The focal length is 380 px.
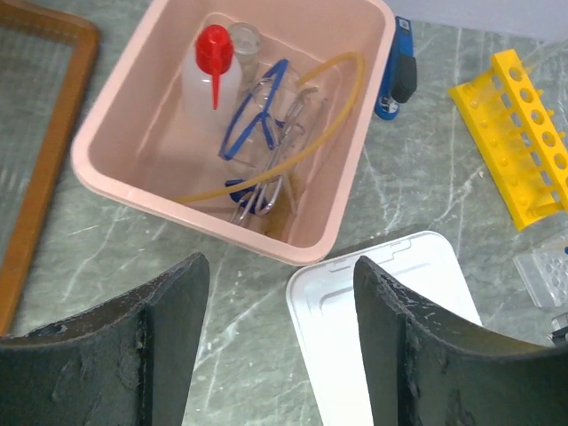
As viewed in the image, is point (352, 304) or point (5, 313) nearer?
point (5, 313)

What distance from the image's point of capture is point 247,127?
1.430 ft

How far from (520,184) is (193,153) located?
0.462 meters

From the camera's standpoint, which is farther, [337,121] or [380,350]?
[337,121]

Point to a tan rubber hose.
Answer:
[321, 133]

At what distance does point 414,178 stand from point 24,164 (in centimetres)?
46.7

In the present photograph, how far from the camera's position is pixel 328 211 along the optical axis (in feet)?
1.073

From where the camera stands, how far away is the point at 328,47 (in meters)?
0.459

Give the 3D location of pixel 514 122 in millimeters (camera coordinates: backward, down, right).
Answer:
(-567, -137, 350)

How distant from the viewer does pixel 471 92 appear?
55.7cm

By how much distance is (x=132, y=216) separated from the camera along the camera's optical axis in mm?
422

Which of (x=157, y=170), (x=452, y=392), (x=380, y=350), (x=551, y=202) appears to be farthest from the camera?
(x=551, y=202)

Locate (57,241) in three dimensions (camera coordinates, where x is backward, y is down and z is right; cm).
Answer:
(-39.9, 3.0, -23.3)

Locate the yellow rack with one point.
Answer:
(532, 151)

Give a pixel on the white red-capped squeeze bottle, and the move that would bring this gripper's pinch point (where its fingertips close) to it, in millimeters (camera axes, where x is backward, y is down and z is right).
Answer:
[203,79], offset (-211, -143, -74)

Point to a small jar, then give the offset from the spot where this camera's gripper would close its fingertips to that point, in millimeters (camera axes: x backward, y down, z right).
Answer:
(246, 38), offset (-259, -204, -39)

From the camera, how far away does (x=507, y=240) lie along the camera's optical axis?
534 millimetres

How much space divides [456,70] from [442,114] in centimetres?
8.8

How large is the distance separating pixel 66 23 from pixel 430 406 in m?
0.501

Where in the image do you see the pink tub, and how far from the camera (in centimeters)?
[98,169], 30.4 centimeters

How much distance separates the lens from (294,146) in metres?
0.473

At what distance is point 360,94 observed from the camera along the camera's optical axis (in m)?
0.372
